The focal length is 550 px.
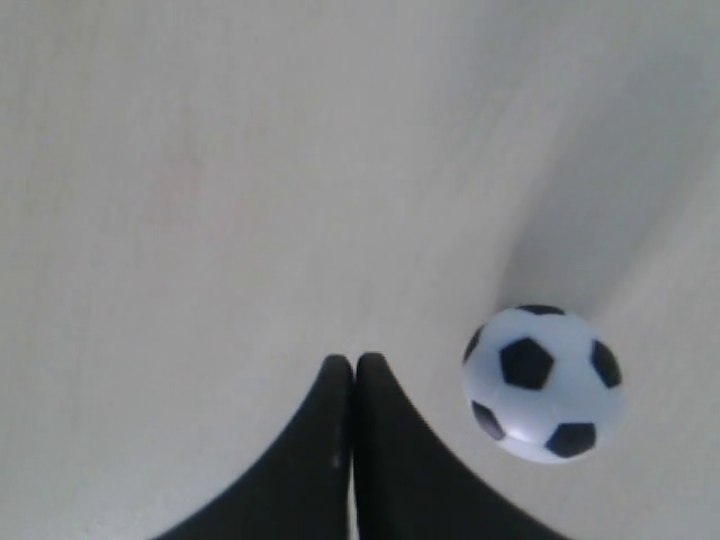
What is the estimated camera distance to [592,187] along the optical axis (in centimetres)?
13.4

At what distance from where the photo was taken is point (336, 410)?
0.299ft

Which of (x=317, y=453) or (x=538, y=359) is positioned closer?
(x=317, y=453)

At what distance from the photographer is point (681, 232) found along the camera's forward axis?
13.7cm

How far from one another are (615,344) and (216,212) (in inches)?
4.25

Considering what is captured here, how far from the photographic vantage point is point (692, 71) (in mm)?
126

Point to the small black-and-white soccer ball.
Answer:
(543, 383)

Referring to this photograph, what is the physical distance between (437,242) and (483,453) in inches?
2.48

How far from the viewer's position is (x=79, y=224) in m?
0.14

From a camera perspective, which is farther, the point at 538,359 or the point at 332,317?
the point at 332,317

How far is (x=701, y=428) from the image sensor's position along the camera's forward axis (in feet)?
0.50

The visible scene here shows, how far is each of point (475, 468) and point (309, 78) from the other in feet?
0.37

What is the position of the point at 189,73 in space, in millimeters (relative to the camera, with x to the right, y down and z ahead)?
(-39, -40, 128)

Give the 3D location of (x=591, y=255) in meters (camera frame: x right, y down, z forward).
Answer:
(0.058, 0.002, 0.139)

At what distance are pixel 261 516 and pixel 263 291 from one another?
84mm

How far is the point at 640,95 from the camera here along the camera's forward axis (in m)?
0.13

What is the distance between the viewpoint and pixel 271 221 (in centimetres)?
13.8

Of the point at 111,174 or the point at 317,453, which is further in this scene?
the point at 111,174
